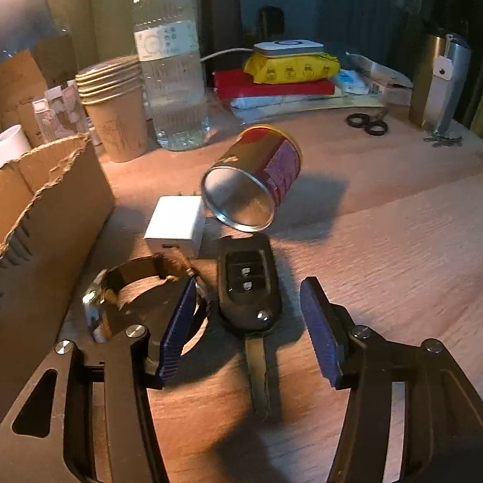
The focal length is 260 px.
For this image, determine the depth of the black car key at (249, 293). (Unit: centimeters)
12.8
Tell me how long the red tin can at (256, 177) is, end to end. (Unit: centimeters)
7.9
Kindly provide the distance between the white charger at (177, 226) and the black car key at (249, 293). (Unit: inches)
2.6
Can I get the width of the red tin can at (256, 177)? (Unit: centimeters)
4.8
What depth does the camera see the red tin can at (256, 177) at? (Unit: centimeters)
14.7
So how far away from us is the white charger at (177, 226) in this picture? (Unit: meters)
0.162
